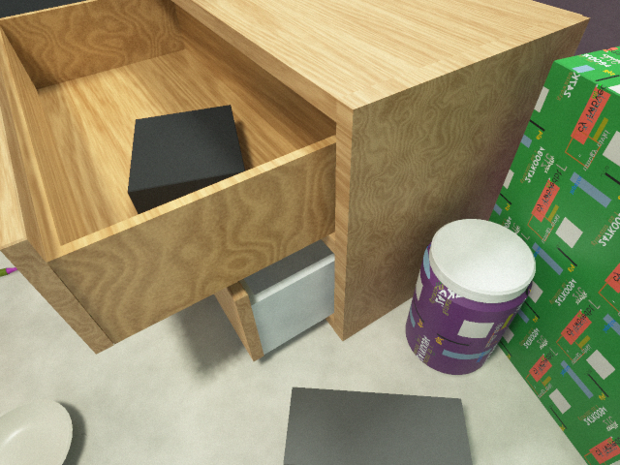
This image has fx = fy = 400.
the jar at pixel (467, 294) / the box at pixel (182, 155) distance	28 cm
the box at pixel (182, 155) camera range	37 cm
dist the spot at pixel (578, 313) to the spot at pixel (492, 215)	11 cm
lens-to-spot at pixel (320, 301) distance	40 cm
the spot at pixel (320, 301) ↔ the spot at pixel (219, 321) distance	13 cm
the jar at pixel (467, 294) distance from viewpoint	31 cm
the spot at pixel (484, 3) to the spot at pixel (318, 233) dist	25 cm
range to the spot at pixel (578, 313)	30 cm
